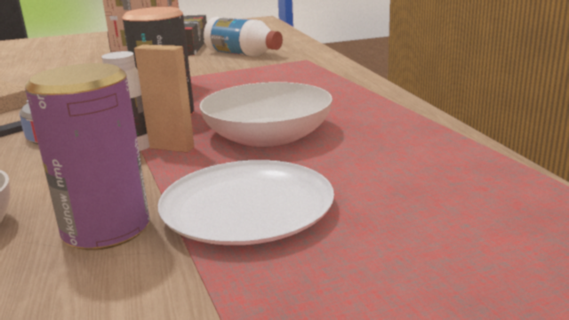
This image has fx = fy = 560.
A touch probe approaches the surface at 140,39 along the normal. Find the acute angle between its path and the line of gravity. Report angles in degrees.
Roughly 90 deg
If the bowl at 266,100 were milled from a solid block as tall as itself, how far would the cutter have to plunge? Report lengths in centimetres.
Roughly 3.4 cm
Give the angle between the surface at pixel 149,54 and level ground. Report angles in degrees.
Roughly 90 deg
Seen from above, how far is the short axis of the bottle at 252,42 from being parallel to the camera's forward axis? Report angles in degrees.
Roughly 37 deg
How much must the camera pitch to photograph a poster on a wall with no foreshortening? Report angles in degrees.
Roughly 23 deg
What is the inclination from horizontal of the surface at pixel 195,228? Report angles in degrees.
Roughly 2 deg
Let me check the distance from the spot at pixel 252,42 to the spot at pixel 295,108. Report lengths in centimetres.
Roughly 31.0 cm
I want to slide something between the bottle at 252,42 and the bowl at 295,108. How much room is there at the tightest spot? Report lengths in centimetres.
Roughly 26.8 cm
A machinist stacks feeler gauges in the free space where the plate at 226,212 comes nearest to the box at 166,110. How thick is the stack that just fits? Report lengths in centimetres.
Roughly 7.4 cm
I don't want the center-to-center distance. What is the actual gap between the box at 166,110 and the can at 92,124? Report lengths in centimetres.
Roughly 11.5 cm
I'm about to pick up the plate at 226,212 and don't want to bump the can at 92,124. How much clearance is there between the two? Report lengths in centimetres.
Roughly 0.8 cm
